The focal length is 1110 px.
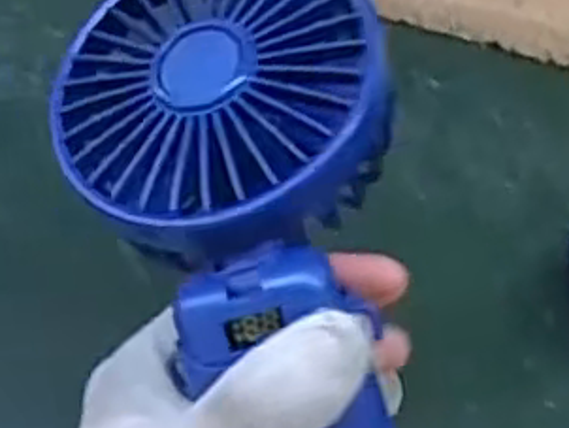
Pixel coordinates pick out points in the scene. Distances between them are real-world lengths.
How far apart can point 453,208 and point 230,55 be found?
0.197 meters

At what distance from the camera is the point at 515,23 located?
51.3 centimetres

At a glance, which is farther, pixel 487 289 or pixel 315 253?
pixel 487 289

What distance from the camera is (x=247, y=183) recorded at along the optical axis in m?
0.268

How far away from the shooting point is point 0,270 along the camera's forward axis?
429 mm

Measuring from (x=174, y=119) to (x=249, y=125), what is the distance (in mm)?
20

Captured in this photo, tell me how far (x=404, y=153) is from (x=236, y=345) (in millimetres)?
229

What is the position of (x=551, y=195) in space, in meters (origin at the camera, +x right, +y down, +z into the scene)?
(0.108, -0.007, 0.464)

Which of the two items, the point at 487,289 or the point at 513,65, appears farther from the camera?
the point at 513,65

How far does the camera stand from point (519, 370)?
1.378ft

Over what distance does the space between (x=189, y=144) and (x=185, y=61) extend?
0.079 feet

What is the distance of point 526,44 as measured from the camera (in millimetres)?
514

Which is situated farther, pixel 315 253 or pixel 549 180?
pixel 549 180

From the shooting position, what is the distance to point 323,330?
9.73 inches

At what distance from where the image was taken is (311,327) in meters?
0.249

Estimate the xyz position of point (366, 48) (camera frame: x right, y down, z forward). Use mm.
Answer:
(20, -41, 279)

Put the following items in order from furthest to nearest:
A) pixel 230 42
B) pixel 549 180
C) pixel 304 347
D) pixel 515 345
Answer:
1. pixel 549 180
2. pixel 515 345
3. pixel 230 42
4. pixel 304 347

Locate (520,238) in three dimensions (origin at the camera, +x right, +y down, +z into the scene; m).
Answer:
(0.093, 0.010, 0.451)

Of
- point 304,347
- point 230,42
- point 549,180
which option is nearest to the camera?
point 304,347

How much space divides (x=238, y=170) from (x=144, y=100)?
0.036m

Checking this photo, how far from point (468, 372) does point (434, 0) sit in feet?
0.600

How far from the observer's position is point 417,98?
0.498 metres

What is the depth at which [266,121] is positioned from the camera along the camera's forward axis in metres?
0.275
